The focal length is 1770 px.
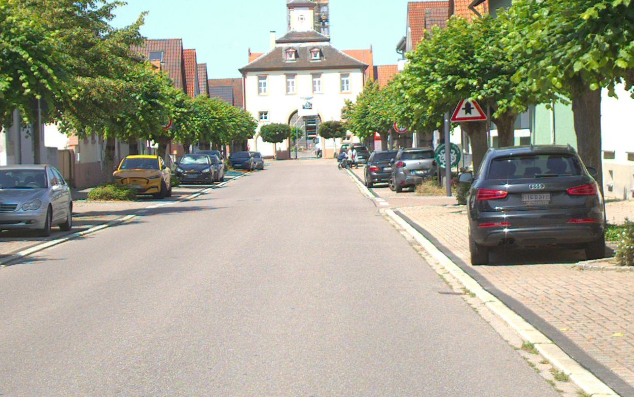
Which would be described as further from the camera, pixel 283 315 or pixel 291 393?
pixel 283 315

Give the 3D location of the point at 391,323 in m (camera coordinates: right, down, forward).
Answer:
(0.68, 1.12, 16.02)

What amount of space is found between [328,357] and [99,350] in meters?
1.82

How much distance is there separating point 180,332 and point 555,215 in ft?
31.1

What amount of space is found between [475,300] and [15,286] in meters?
6.26

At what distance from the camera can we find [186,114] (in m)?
70.4

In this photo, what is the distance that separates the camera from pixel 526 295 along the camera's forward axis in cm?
1913

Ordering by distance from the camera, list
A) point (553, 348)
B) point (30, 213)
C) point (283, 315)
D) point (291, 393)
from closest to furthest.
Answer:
point (291, 393) → point (553, 348) → point (283, 315) → point (30, 213)

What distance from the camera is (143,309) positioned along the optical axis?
17768mm

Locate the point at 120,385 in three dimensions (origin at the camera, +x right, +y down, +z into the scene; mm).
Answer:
(-1270, 1200, 11465)

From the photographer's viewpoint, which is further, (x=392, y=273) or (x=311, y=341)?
(x=392, y=273)

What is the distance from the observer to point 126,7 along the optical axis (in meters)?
46.8

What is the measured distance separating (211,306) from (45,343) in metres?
3.44

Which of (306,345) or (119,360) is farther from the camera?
(306,345)

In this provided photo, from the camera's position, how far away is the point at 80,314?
1739 centimetres

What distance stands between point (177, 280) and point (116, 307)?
3.69 meters

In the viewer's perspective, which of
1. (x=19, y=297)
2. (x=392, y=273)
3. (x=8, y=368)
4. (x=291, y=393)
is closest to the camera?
(x=291, y=393)

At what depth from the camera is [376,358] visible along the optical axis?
43.7 ft

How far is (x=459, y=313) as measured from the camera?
1734 centimetres

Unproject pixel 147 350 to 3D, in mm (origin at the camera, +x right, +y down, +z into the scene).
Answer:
(-1300, 1153, 13597)

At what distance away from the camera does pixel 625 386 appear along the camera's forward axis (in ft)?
38.3

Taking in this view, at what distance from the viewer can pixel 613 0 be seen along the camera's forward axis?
20878mm

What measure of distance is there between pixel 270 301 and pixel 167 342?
4.30 meters
